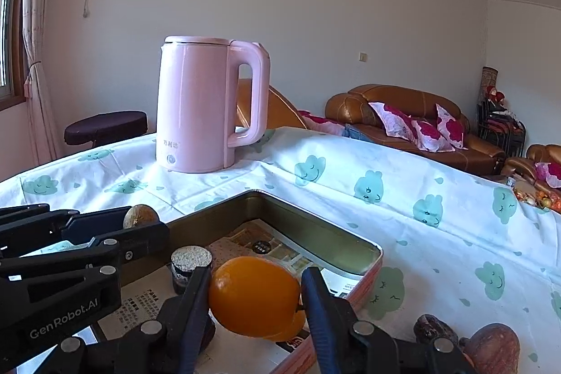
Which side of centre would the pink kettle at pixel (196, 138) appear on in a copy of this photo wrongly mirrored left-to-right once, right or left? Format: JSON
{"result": "right"}
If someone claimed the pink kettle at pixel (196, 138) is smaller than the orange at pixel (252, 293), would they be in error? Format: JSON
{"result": "yes"}
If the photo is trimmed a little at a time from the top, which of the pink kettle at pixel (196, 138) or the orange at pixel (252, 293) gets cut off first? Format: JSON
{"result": "the pink kettle"}
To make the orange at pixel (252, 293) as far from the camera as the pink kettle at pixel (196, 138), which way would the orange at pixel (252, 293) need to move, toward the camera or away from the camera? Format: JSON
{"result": "away from the camera"}
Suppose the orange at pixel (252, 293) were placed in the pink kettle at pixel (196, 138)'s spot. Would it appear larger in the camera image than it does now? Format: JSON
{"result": "no"}
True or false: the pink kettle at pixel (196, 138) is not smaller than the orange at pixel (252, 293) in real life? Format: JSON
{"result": "true"}
